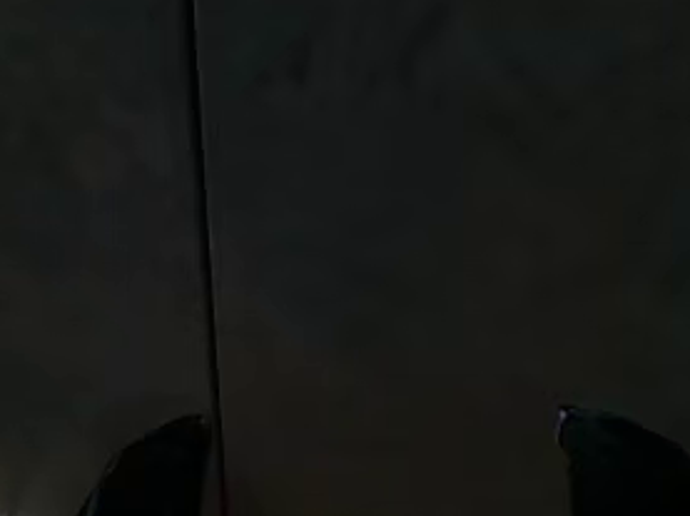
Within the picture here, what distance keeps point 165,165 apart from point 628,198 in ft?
0.365

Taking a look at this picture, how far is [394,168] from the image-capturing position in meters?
0.235

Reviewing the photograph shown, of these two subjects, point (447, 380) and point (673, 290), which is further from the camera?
point (447, 380)

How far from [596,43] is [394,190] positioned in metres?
0.068

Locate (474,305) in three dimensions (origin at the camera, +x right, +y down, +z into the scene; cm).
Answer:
(3.6, 1.3, 28.6)

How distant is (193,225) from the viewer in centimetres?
27.7

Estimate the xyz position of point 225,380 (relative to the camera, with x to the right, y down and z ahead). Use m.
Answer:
(-0.045, 0.045, 0.373)

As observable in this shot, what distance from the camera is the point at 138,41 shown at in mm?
212

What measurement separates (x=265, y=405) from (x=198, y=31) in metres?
0.209

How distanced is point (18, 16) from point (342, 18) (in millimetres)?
71

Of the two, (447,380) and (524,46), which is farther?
(447,380)

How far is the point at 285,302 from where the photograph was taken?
308 millimetres

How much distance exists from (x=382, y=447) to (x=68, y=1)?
0.808 ft

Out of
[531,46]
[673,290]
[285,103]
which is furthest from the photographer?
[673,290]

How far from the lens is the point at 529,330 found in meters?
0.292

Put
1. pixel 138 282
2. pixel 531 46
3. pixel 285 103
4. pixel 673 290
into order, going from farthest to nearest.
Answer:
pixel 138 282 → pixel 673 290 → pixel 285 103 → pixel 531 46

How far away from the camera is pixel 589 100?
0.665 ft

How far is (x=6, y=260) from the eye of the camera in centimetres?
32.1

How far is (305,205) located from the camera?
257mm

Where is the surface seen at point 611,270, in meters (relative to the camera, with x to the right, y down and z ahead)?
(0.066, 0.003, 0.256)

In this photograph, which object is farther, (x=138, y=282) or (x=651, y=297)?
(x=138, y=282)

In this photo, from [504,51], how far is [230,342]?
0.176 metres

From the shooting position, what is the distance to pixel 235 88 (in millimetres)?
220
